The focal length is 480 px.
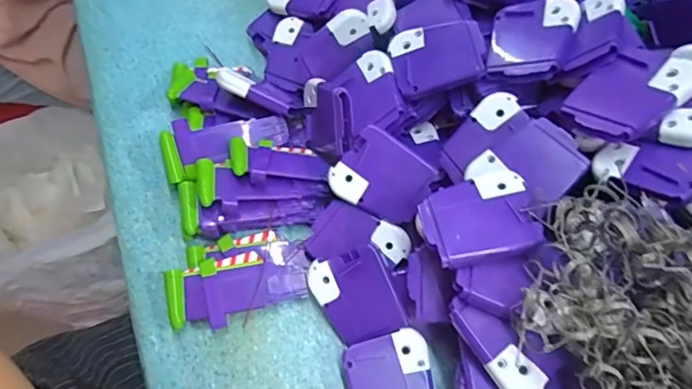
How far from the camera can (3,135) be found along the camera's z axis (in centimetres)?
74.7

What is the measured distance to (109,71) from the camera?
404 millimetres

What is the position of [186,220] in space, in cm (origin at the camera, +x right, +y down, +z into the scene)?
(-10.8, 1.8, 32.3)

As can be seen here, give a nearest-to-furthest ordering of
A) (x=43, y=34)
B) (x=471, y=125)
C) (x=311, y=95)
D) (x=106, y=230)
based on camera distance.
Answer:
(x=471, y=125) < (x=311, y=95) < (x=43, y=34) < (x=106, y=230)

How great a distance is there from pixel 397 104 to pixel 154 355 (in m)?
0.228

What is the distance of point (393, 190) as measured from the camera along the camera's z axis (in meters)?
0.315

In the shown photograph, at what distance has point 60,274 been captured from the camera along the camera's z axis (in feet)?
2.207

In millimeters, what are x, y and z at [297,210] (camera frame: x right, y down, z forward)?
(-34, 11, 337)

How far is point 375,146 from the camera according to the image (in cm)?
31.5

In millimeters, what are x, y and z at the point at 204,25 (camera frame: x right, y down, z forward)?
(-126, -151, 427)

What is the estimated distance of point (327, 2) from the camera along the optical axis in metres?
0.380

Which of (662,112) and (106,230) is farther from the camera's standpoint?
(106,230)

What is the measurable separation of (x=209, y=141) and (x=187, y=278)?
98 mm

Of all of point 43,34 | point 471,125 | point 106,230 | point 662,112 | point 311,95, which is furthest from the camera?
point 106,230

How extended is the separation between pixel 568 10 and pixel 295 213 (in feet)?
0.726

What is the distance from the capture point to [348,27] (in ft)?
1.127

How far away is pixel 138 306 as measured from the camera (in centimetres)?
32.1

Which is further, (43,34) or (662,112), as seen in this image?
(43,34)

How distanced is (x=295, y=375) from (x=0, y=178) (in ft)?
2.358

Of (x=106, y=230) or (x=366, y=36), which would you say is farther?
(x=106, y=230)

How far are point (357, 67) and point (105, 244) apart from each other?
0.509 m

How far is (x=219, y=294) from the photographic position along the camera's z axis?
31.1cm

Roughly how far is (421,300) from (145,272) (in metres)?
0.189
